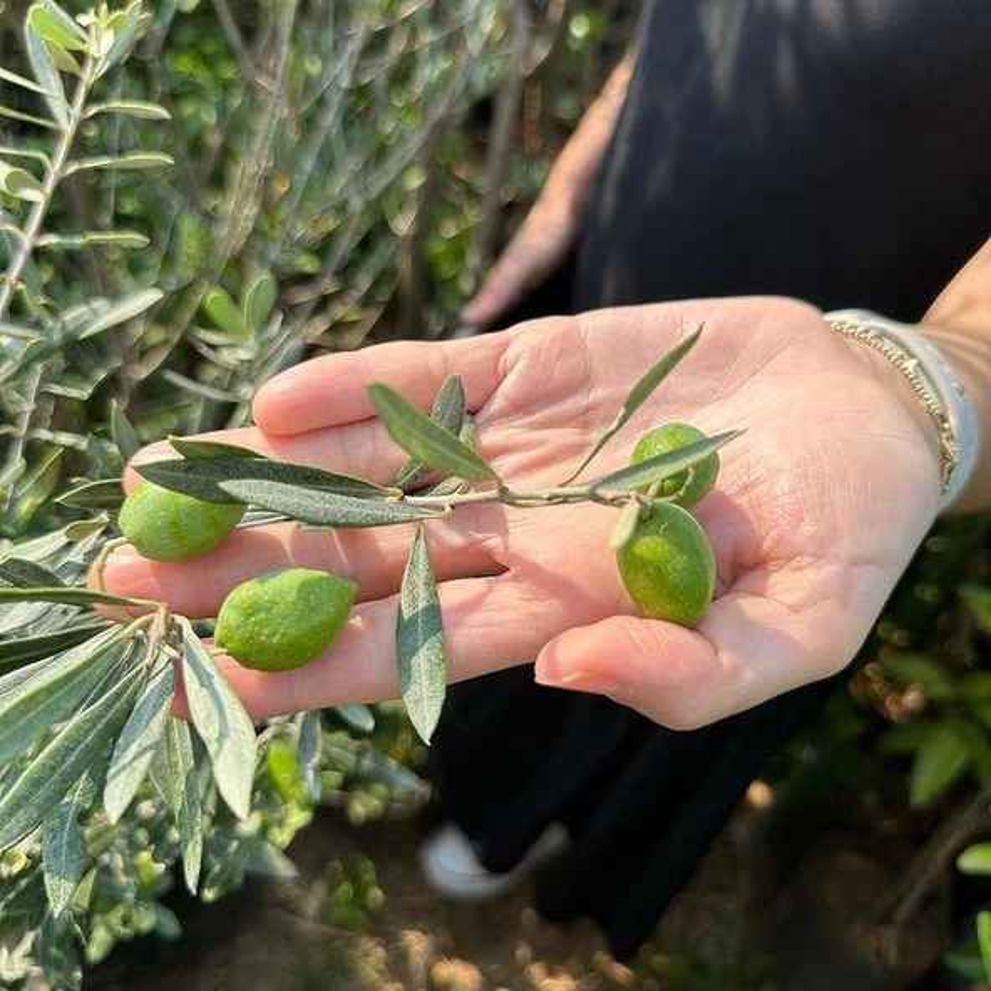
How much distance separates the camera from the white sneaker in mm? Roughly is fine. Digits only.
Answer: 1133
